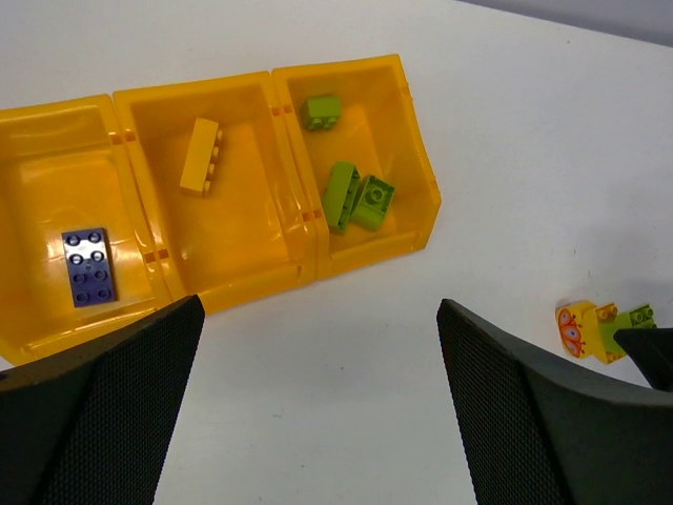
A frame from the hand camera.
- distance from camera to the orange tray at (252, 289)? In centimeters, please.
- about 35.5 cm
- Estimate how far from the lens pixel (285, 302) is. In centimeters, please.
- about 40.1 cm
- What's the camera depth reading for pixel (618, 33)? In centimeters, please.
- about 56.0 cm
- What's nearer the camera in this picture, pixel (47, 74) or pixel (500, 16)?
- pixel (47, 74)
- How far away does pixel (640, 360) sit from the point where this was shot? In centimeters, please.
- about 36.8 cm
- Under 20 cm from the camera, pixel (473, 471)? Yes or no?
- yes
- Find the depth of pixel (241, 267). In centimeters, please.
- about 38.7 cm
